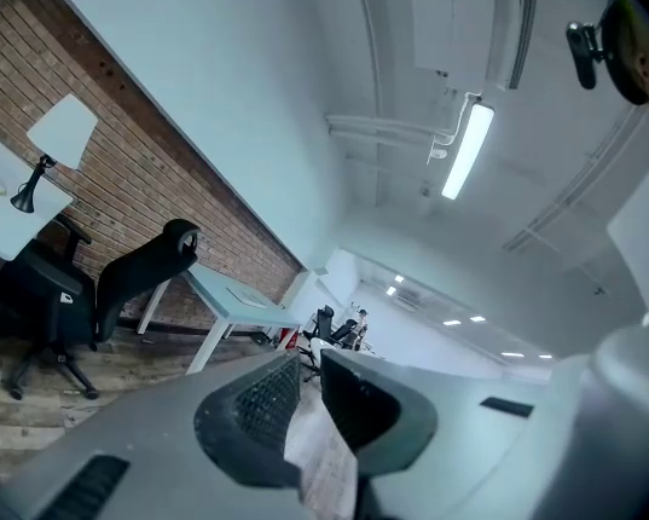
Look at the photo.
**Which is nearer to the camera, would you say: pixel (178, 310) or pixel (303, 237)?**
Pixel (178, 310), it seems.

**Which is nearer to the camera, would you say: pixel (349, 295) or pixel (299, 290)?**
Pixel (299, 290), it seems.

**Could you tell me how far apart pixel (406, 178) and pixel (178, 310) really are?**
Just about 3.14 m.

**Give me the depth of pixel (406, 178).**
That's 2.33 m.

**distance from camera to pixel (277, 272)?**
Its depth is about 2.62 m.

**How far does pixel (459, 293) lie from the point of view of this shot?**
Approximately 2.61 m.

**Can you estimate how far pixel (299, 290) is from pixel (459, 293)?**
Roughly 2.69 m in a straight line.

